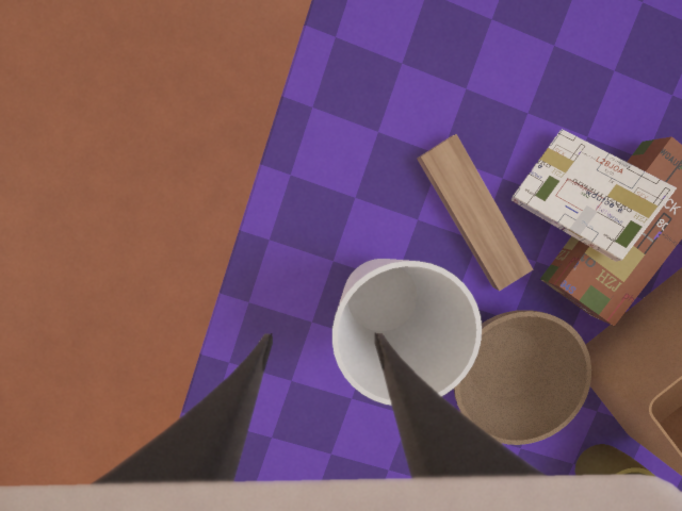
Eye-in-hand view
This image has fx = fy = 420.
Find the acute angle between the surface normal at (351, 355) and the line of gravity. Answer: 82 degrees
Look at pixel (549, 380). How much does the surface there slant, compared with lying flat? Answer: 46 degrees
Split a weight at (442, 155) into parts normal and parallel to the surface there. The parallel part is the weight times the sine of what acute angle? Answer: 0 degrees
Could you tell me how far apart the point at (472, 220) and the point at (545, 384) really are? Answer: 15.2 cm
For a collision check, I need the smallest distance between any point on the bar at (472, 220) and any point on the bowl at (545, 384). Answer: 1.7 cm
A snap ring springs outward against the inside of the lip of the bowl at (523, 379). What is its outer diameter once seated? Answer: 9.8 cm
